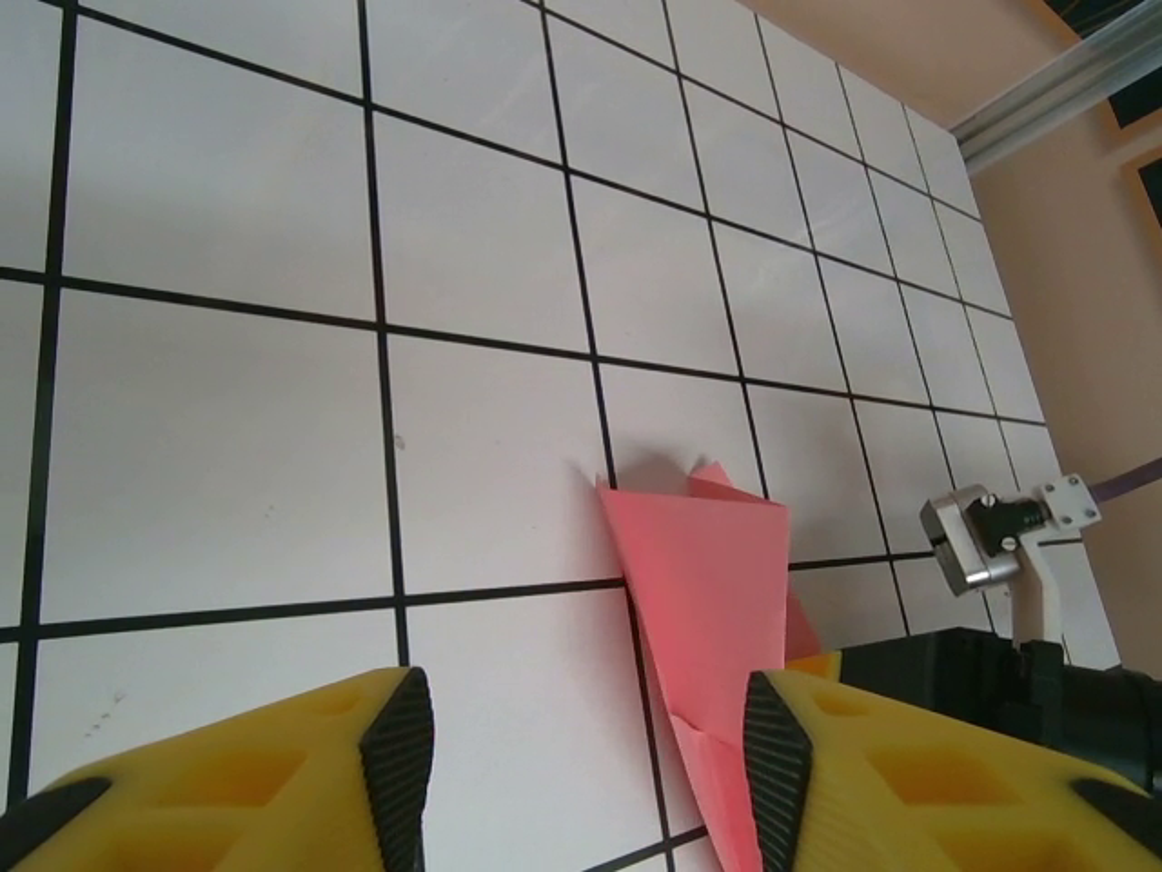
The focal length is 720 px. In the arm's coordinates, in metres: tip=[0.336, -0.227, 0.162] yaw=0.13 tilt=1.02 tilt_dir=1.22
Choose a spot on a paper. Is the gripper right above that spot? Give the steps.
Paper: at (703, 554)
Going straight down, the gripper lands at: (269, 722)
Error right in the image ≈ 0.146 m
Error up in the image ≈ 0.064 m
Image right, in the arm's axes = (cos(yaw), sin(yaw)) = (cos(0.13), sin(0.13)) = (0.992, 0.130)
Image up, in the arm's axes = (-sin(yaw), cos(yaw)) = (-0.130, 0.992)
Move = error right × image right + error up × image up = 0.146 × (0.992, 0.130) + 0.064 × (-0.130, 0.992) = (0.137, 0.082) m
Goal = tip + move = (0.336, -0.227) + (0.137, 0.082) = (0.473, -0.145) m
Distance to move = √(0.137² + 0.082²) = 0.160 m
Lined up (within 0.02 m)? 0.160 ≥ 0.02, so no
